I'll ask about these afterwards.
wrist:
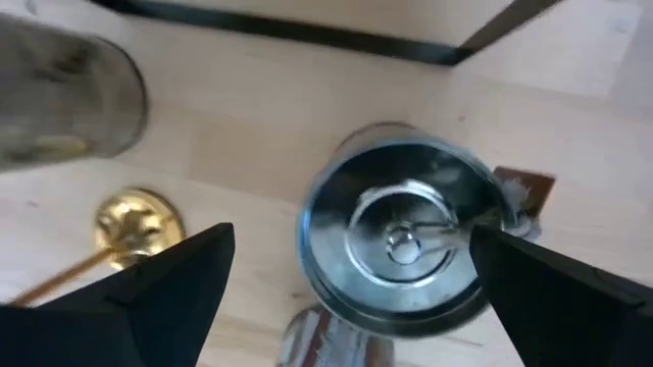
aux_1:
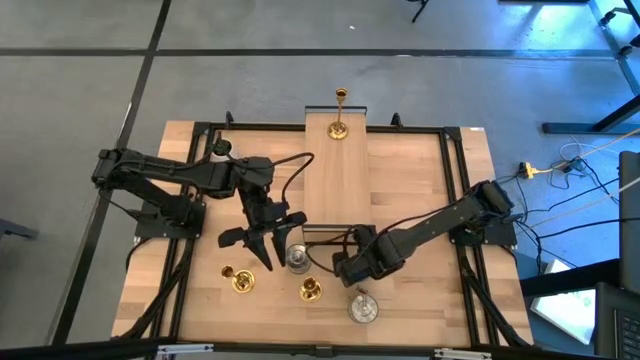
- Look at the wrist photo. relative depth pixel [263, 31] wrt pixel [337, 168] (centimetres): 7.6
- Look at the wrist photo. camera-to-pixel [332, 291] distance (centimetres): 12.6
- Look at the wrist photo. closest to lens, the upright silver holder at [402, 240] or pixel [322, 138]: upright silver holder at [402, 240]
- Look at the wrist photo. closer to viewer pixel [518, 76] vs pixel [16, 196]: pixel [518, 76]
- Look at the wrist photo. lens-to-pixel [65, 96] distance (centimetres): 15.3
